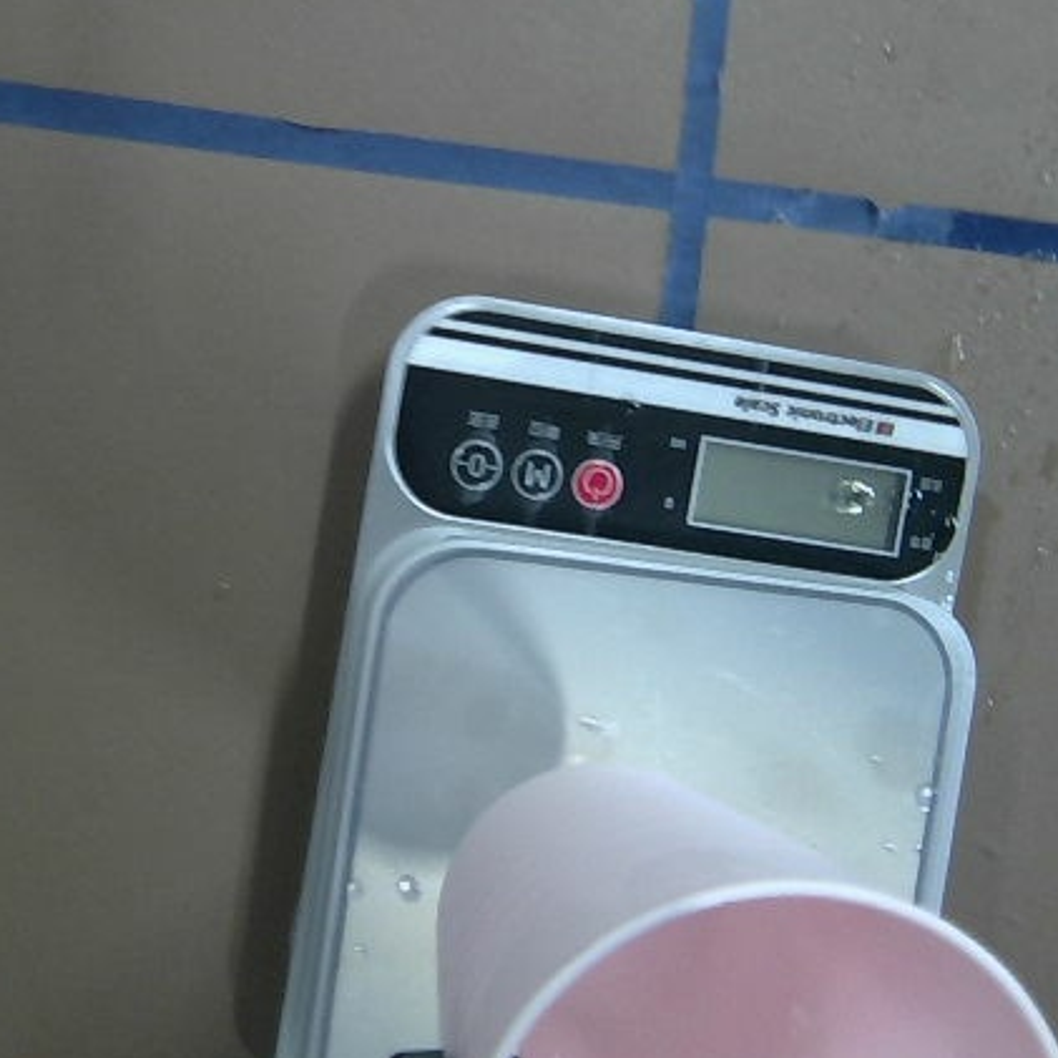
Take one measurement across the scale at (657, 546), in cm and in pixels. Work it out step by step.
Real size ≈ 14.8 cm
Edge pixels: (337, 687), (959, 789)
Size in the image = √((959 − 337)² + (789 − 687)²) = 630 px
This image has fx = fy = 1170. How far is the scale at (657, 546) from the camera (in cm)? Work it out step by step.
Distance from the camera = focal length × real size / size in the image = 1170 × 14.8 / 630 = 27.5 cm
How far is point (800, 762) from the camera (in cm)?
27.0
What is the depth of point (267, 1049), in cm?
29.1
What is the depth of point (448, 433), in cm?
27.0
